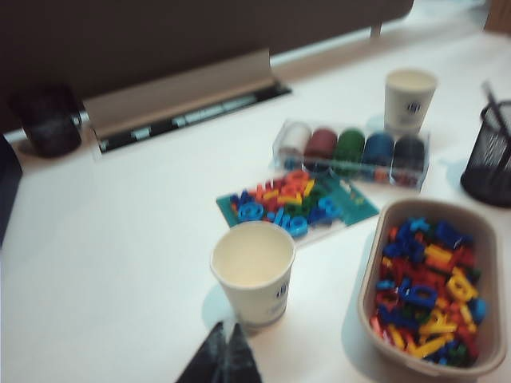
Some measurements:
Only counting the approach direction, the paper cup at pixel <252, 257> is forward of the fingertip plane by 22.0 cm.
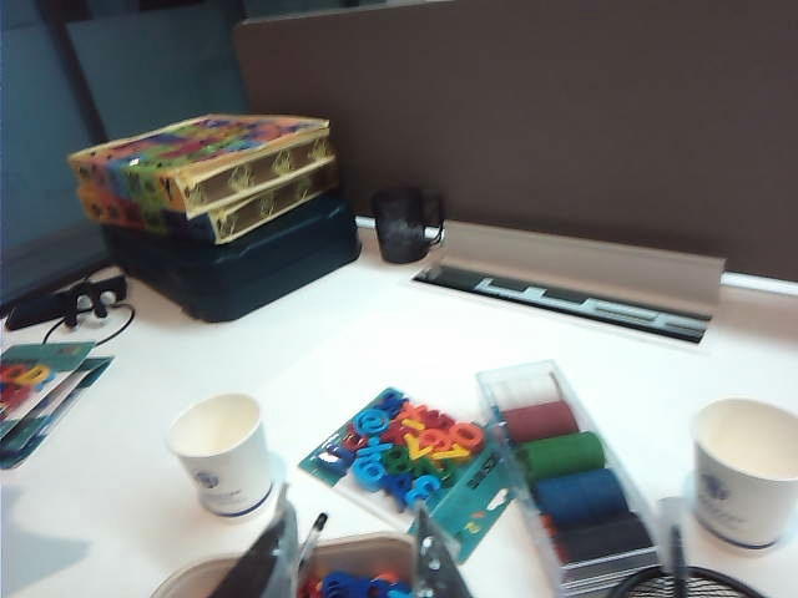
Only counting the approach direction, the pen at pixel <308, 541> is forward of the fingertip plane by 17.1 cm.
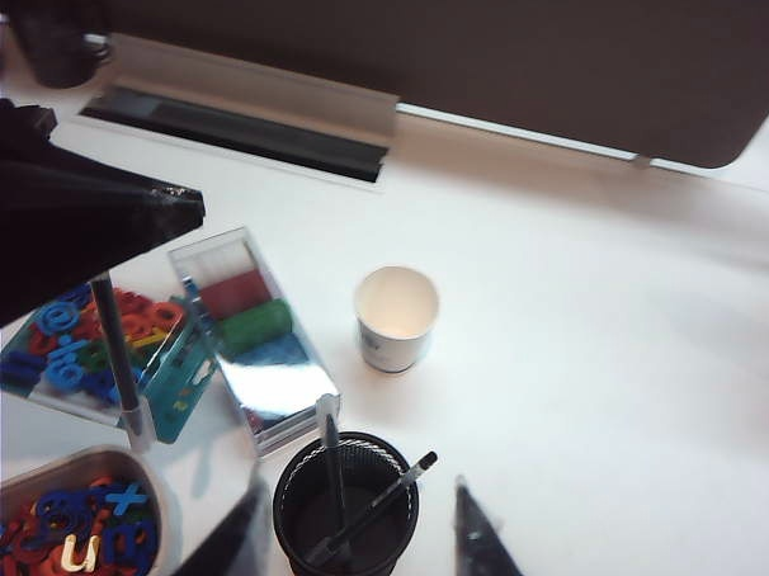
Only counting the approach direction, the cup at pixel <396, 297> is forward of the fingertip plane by 34.2 cm.
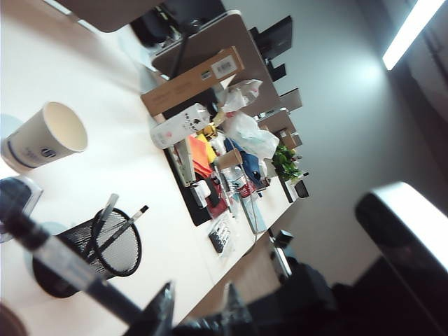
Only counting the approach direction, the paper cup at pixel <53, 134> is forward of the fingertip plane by 29.8 cm.
